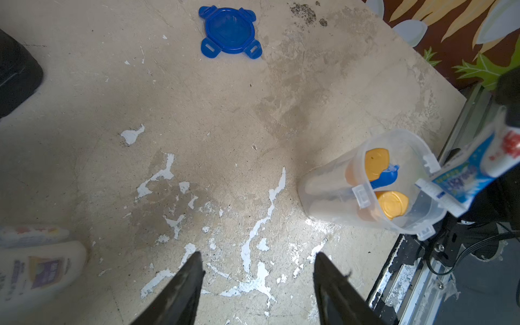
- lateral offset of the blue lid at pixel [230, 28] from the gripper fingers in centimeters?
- left 4.9 cm
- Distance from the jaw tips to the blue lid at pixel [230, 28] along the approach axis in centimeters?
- 32.0 cm
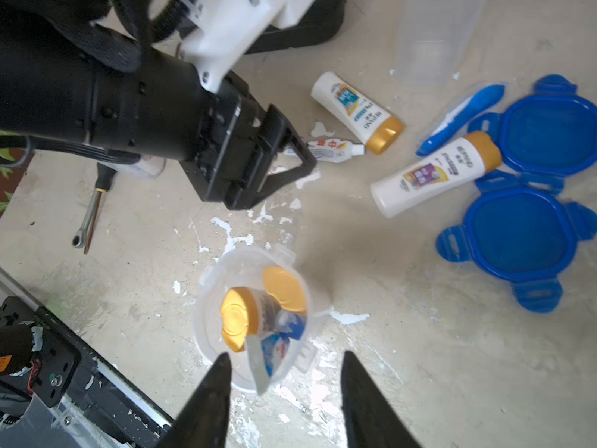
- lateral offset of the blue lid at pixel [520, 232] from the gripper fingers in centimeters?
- right 22.0 cm
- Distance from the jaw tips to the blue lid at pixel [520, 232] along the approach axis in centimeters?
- 14.6 cm
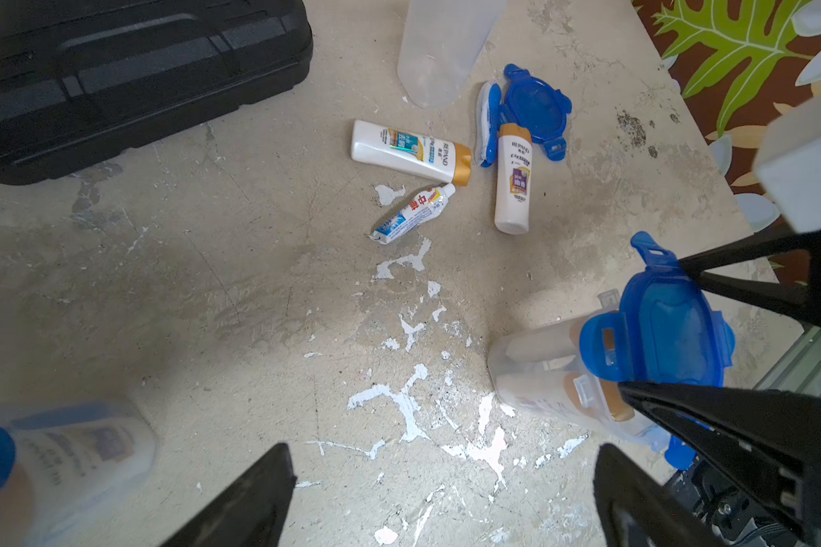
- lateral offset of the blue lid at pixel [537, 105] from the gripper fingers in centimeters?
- right 11.8 cm
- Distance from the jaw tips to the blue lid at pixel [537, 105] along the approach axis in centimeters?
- 39.3 cm
